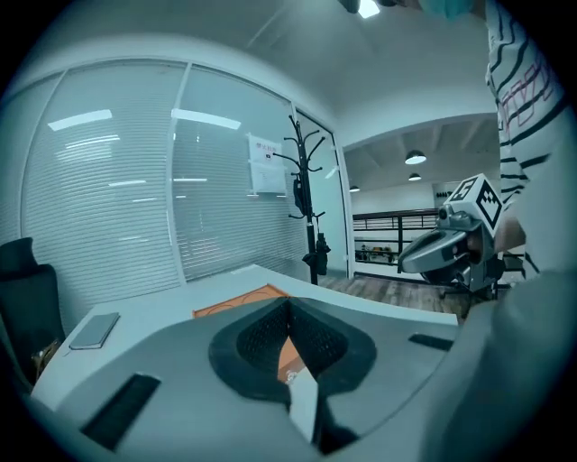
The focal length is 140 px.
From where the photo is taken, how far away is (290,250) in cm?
119.1

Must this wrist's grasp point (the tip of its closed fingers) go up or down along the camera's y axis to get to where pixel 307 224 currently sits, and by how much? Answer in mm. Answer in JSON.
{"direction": "up", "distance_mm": 101}

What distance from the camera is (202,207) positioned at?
2.376 ft

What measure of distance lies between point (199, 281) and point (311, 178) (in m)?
1.439

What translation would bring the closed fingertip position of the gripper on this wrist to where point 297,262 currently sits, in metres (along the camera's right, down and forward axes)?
(0.084, 0.239, 1.142)

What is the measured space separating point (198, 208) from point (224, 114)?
737 millimetres

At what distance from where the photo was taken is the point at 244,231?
2.985 ft

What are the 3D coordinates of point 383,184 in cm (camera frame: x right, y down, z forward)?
(382.8, -186.6, 465.4)

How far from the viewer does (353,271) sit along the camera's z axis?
2.115 metres

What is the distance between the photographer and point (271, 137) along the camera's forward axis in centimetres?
105.6

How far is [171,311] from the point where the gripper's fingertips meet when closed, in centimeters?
59.0

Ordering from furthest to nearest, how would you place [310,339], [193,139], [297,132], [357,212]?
[357,212], [297,132], [193,139], [310,339]

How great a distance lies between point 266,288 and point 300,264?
2.933 ft

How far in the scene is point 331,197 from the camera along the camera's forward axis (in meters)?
1.782

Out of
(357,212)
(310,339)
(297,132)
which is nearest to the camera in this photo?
(310,339)

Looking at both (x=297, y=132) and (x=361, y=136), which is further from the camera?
(x=361, y=136)

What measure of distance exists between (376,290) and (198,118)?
2530 millimetres

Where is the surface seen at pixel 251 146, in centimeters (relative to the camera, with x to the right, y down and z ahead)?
(-27.5, -64.5, 92.5)

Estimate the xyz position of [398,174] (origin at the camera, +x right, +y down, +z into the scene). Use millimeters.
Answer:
(4240, -2162, 4145)

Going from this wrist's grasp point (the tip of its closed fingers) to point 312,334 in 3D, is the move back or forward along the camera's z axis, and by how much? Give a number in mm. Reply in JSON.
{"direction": "back", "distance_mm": 39}

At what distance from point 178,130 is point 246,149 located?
0.481 m

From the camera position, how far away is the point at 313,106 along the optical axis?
150.2 cm

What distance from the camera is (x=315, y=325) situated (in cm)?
7.1

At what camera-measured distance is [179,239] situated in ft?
2.093

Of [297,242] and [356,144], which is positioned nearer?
[297,242]

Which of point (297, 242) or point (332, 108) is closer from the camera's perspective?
point (297, 242)

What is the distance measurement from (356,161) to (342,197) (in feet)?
11.573
